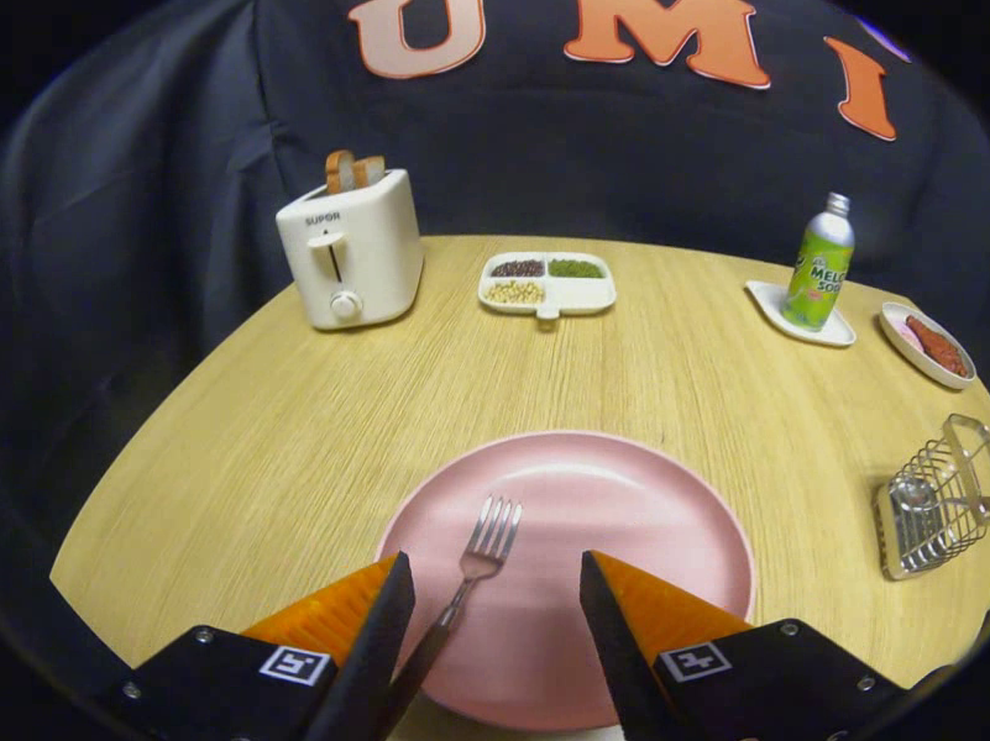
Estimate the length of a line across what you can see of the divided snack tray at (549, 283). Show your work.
Real size ≈ 16.8 cm
Opposite edges: (477, 286), (614, 286)
Size in pixels = 614 - 477 = 137 px
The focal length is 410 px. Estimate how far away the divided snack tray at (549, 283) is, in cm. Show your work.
Distance from the camera = focal length · real size / size in pixels = 410 · 16.8 / 137 = 50.3 cm
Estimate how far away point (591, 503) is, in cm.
24.3
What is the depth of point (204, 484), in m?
0.273
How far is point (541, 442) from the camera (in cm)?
26.1
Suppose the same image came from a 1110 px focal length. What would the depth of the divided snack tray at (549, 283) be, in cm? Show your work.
Distance from the camera = focal length · real size / size in pixels = 1110 · 16.8 / 137 = 136.1 cm
